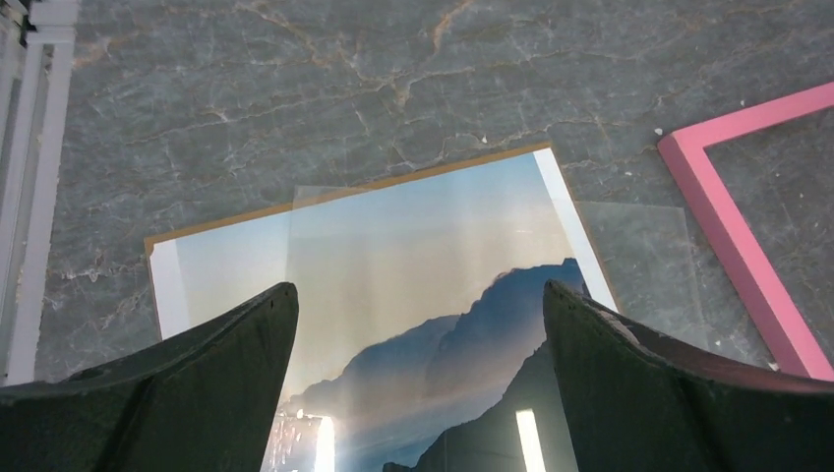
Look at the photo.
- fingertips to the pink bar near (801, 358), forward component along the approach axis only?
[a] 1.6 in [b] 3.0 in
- [a] 1.6 in
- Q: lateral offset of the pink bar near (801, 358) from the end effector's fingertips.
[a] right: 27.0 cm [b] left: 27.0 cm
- [a] right: 27.0 cm
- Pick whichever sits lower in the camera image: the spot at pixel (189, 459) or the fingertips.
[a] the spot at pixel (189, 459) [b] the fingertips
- [a] the spot at pixel (189, 459)
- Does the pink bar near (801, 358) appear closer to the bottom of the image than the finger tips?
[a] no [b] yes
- [b] yes
